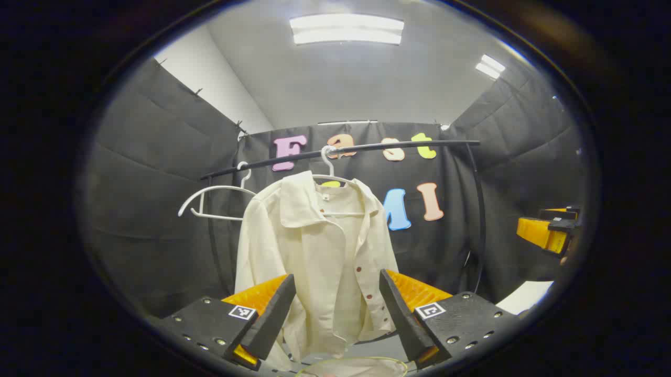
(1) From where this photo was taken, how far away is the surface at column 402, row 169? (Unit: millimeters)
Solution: 1074
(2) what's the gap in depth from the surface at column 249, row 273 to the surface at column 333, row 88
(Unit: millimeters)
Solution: 1820
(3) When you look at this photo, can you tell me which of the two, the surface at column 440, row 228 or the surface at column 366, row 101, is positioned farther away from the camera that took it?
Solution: surface at column 366, row 101
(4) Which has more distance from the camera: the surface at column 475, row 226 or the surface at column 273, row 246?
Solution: surface at column 475, row 226
